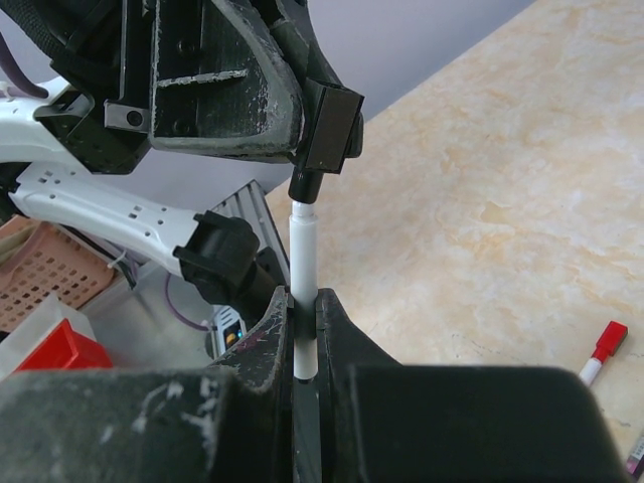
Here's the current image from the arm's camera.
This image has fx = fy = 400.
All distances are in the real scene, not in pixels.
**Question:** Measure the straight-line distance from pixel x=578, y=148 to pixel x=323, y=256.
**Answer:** approximately 32.4 centimetres

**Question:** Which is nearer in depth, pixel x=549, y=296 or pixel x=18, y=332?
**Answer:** pixel x=549, y=296

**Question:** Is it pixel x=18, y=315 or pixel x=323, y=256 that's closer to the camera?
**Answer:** pixel x=323, y=256

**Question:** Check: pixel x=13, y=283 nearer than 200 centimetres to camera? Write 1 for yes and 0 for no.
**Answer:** 1

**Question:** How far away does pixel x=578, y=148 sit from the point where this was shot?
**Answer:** approximately 43.2 centimetres

